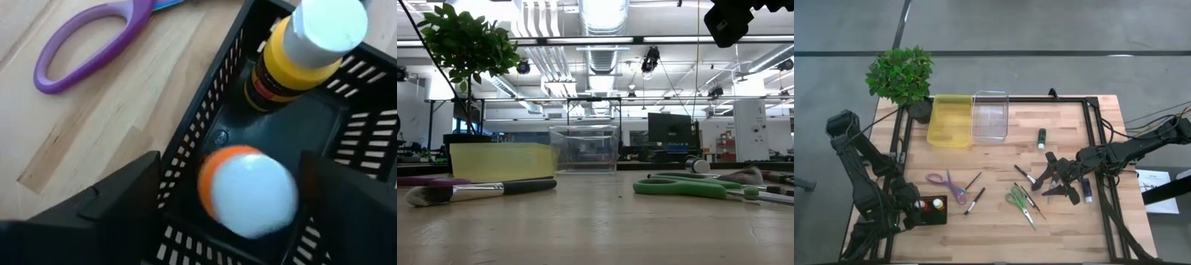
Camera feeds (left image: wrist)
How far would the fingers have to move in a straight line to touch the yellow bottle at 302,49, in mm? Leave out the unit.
50

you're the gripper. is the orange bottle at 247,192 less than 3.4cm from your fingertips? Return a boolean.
True

